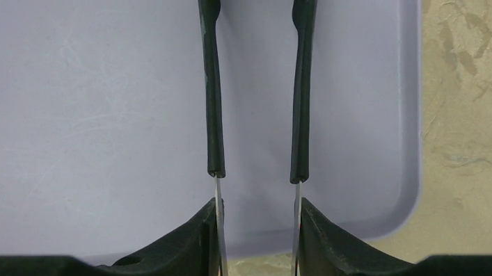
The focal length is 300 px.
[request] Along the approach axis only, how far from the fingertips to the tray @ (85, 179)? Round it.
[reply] 0.02 metres from the fingertips.
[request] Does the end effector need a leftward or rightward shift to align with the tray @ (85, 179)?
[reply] It's left for the tray @ (85, 179).
